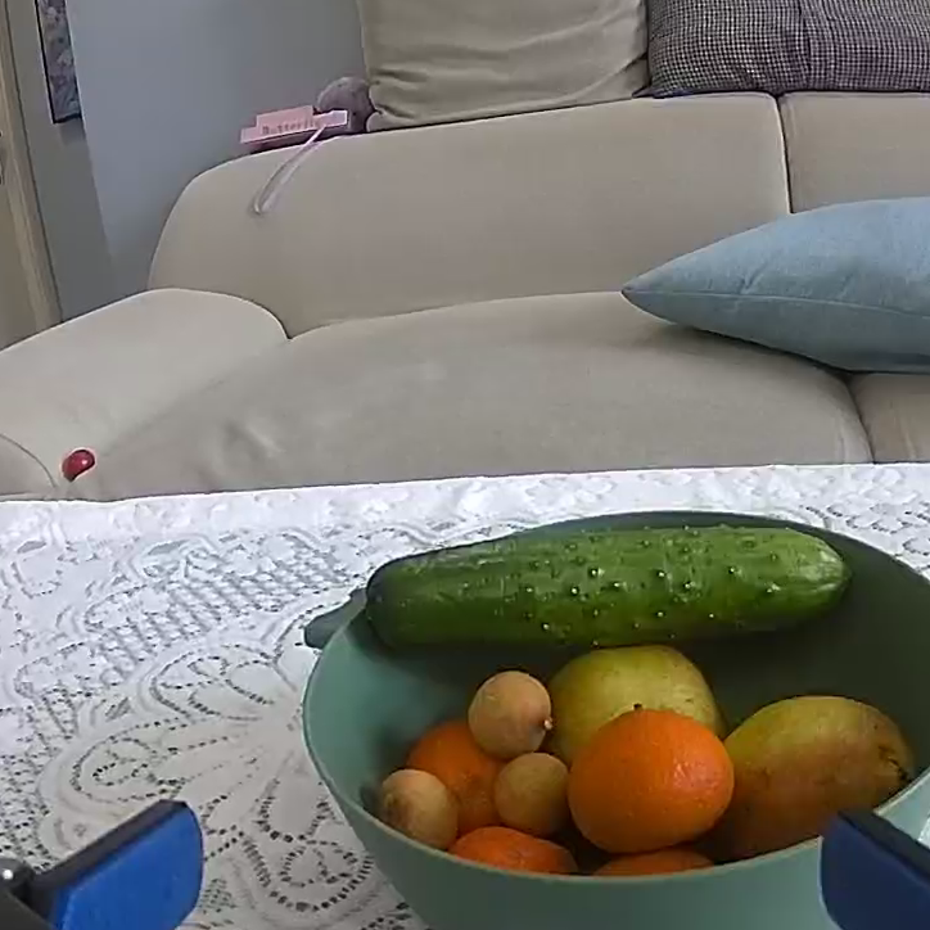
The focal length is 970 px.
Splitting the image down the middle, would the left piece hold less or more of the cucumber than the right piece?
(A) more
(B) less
B
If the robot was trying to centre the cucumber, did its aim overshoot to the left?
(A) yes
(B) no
A
